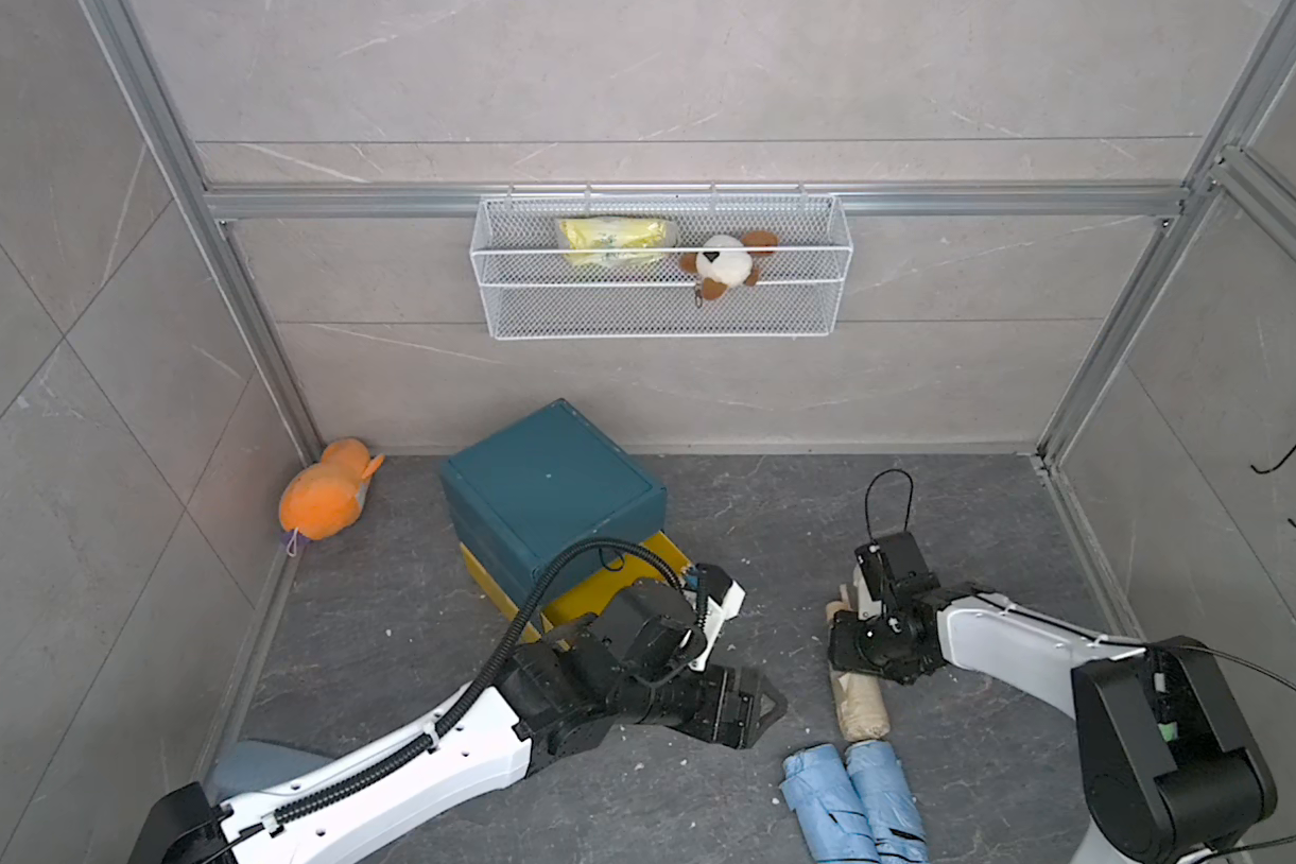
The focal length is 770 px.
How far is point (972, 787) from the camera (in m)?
0.893
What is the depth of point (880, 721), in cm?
89.3
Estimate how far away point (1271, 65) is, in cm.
81.6
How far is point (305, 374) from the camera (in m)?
1.161
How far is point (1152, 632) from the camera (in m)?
1.075
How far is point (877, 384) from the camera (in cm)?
117.7
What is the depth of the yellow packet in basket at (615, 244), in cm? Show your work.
Endpoints: (558, 244), (672, 244)
True size ≈ 12.7 cm
Apparent size = 672 − 558 = 114 px
Depth = focal length × true size / apparent size = 770 × 12.7 / 114 = 85.8 cm
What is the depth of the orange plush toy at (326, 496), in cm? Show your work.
Endpoints: (299, 469), (354, 523)
True size ≈ 11.4 cm
Apparent size = √((354 − 299)² + (523 − 469)²) = 77 px
Depth = focal length × true size / apparent size = 770 × 11.4 / 77 = 114.0 cm
